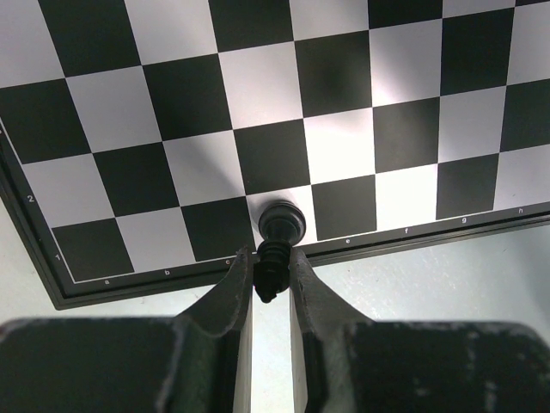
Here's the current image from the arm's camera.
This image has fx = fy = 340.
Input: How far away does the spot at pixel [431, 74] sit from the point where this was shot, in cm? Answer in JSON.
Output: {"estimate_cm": 16.5}
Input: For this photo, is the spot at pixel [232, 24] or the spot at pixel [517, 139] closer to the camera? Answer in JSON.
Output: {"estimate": "spot at pixel [232, 24]"}
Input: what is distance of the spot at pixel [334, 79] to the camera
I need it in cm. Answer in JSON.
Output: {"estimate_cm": 16.2}
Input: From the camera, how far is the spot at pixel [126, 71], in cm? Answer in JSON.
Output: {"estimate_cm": 15.3}
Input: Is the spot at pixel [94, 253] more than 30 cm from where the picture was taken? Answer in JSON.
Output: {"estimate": false}
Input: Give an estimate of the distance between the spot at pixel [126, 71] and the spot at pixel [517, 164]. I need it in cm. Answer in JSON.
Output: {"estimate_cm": 21.1}
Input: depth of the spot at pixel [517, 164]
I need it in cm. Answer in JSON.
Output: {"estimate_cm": 18.7}
